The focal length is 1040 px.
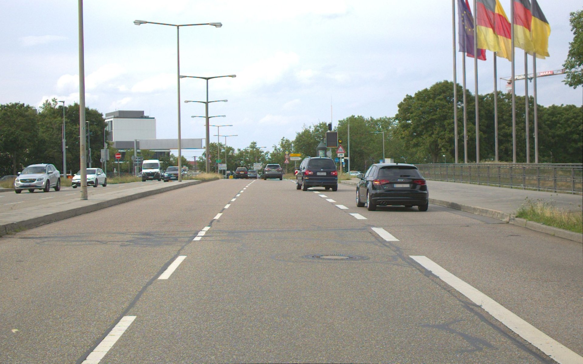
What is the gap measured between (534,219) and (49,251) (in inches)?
449

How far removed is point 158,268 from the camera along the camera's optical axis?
1401 cm

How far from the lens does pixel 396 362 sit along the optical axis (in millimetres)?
7843

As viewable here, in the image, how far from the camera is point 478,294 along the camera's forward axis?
38.5ft

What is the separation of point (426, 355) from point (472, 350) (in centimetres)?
47

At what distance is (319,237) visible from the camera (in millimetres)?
19452

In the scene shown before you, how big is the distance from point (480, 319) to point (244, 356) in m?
2.91

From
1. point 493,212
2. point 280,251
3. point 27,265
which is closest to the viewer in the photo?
point 27,265

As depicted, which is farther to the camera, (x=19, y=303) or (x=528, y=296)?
(x=528, y=296)

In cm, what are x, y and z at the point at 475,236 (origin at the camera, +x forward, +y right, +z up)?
(2025, 362, -112)

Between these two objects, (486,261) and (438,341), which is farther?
(486,261)

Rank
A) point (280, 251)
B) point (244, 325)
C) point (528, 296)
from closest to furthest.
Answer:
point (244, 325) < point (528, 296) < point (280, 251)

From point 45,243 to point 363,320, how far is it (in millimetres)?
9110

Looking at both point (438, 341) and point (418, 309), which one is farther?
point (418, 309)

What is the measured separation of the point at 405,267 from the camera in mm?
14544

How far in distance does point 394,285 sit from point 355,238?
6.89m

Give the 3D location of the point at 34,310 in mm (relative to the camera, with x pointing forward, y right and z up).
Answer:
(10208, -2499, -1289)

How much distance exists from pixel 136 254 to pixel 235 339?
24.3 ft

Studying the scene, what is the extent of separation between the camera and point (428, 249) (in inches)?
681

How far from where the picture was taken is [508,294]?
11.7m

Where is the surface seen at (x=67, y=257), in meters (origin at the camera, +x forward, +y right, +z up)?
(15.32, -3.27, -1.17)

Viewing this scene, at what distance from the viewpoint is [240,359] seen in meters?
7.87

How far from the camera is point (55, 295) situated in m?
11.3
